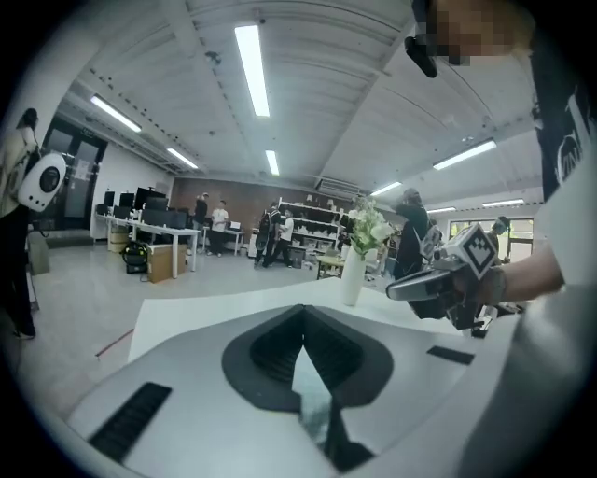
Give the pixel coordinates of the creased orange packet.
I can't tell, because I don't see any creased orange packet.
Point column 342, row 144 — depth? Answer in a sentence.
Point column 342, row 144 sits 2.50 m from the camera.
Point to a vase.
column 351, row 279
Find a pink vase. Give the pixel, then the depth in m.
I can't answer that: there isn't a pink vase in the photo.
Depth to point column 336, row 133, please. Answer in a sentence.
Point column 336, row 133 lies at roughly 2.24 m from the camera.
